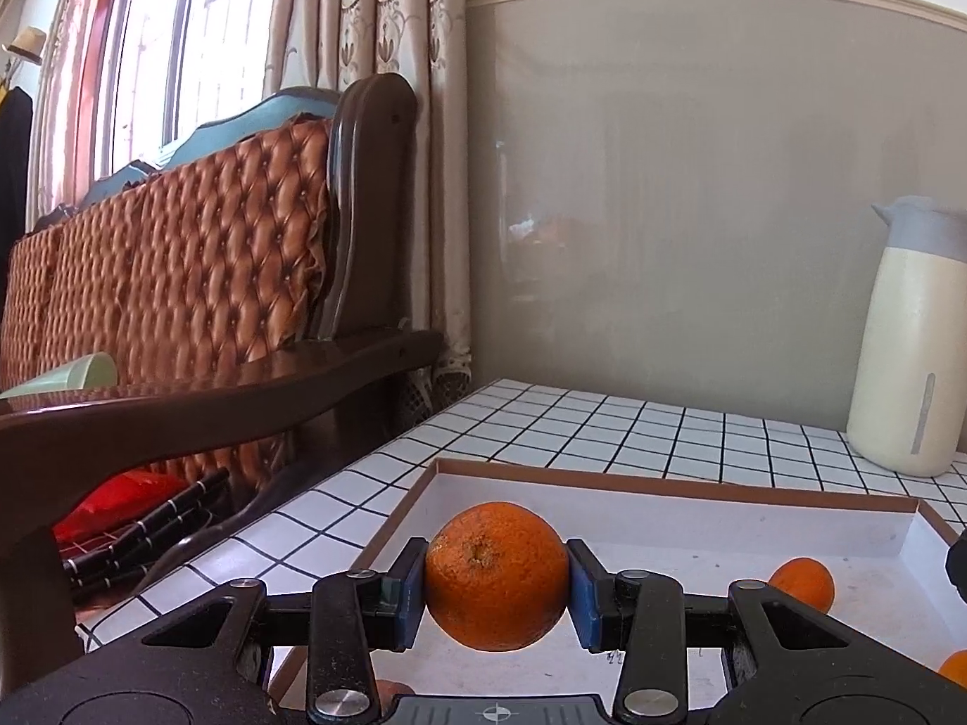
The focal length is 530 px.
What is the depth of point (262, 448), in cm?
56.0
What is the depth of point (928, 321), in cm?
35.8
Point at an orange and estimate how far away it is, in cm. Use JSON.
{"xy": [496, 576], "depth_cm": 12.2}
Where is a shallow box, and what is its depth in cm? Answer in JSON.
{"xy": [920, 523], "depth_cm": 25.6}
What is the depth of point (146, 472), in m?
0.631
